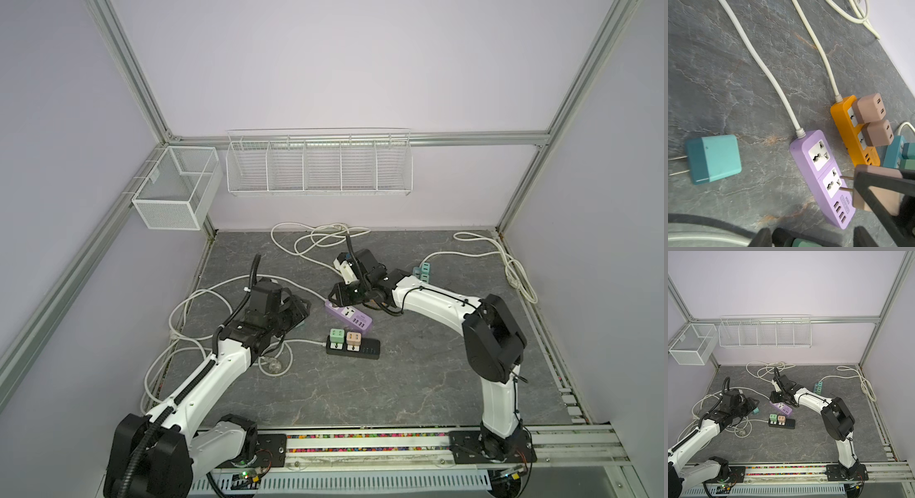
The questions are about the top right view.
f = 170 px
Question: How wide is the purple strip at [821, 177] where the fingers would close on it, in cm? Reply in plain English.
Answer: The estimated width of the purple strip at [821, 177] is 5.7 cm.

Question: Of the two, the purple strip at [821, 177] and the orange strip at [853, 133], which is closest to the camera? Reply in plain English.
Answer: Between the purple strip at [821, 177] and the orange strip at [853, 133], the lens is nearest to the purple strip.

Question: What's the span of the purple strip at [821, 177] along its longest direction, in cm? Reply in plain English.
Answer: Along its longest axis, the purple strip at [821, 177] measures 16.2 cm.

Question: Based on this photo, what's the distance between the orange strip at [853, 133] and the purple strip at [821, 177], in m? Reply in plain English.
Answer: The 3D distance between the orange strip at [853, 133] and the purple strip at [821, 177] comes to 0.107 m.

